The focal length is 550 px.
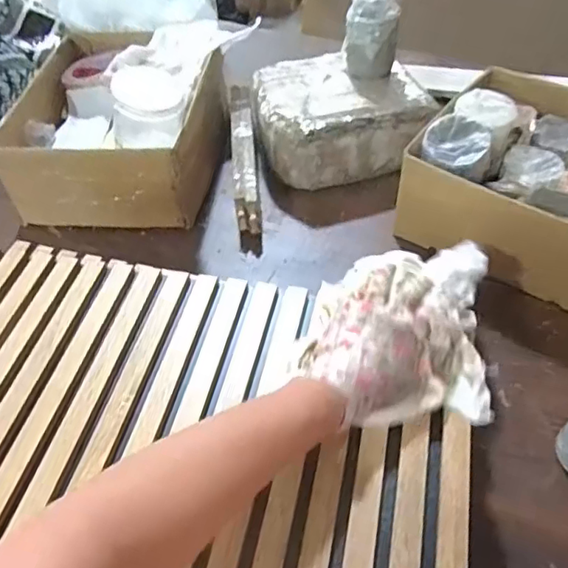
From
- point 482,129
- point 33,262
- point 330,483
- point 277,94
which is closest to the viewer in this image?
point 330,483

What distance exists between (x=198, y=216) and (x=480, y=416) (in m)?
0.483

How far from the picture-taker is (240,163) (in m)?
0.770

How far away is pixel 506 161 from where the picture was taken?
0.705 m

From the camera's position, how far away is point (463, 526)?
378mm

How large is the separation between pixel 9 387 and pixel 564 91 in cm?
73.8

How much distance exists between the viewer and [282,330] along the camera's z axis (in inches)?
20.19

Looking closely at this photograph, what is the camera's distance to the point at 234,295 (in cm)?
54.8

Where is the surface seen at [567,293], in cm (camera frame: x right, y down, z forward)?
(31.9, 1.2, 61.7)

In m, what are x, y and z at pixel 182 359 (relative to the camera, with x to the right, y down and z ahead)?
(-0.093, 0.070, 0.498)

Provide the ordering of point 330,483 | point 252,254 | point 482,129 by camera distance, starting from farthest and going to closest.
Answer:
point 252,254 → point 482,129 → point 330,483

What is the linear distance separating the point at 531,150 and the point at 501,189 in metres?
0.116

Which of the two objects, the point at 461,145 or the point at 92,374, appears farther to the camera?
the point at 461,145

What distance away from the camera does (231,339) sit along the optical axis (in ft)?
1.680

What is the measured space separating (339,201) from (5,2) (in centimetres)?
63.9

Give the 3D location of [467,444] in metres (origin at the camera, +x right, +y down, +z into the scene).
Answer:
(0.145, 0.127, 0.422)

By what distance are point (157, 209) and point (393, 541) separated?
0.520 metres

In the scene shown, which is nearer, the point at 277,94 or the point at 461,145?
the point at 461,145

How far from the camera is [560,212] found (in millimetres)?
592

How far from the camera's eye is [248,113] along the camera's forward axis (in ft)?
2.797

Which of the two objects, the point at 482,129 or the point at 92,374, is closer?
the point at 92,374

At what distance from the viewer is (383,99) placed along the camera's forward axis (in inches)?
30.45

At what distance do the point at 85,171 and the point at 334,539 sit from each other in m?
0.551
